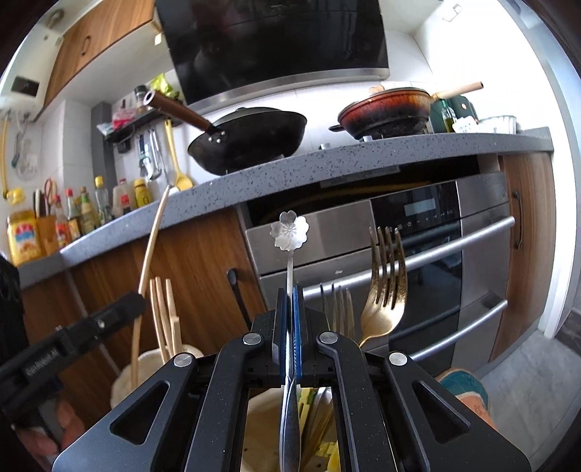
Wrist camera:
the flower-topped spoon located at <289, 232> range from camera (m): 0.14
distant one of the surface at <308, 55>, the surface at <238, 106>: surface at <238, 106>
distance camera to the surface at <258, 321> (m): 0.09
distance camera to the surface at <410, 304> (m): 0.37
